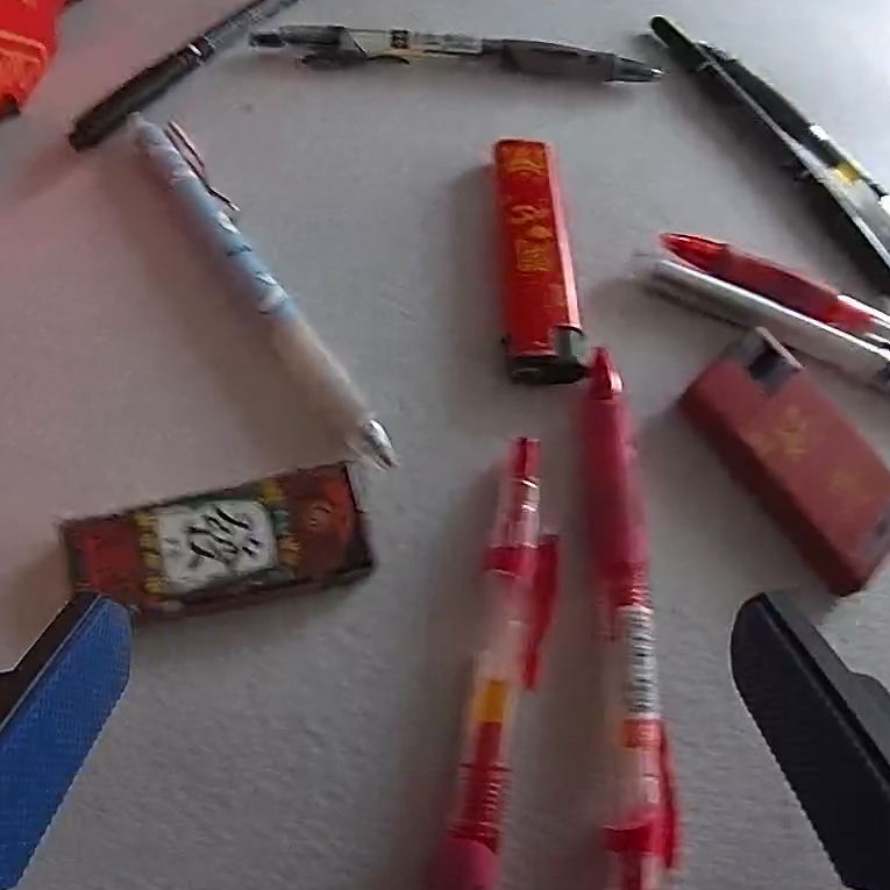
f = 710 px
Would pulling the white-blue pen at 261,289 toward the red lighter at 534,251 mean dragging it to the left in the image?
No.
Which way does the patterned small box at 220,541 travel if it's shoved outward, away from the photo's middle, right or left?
Left.
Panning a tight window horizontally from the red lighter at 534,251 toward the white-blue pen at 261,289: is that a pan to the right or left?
Left.
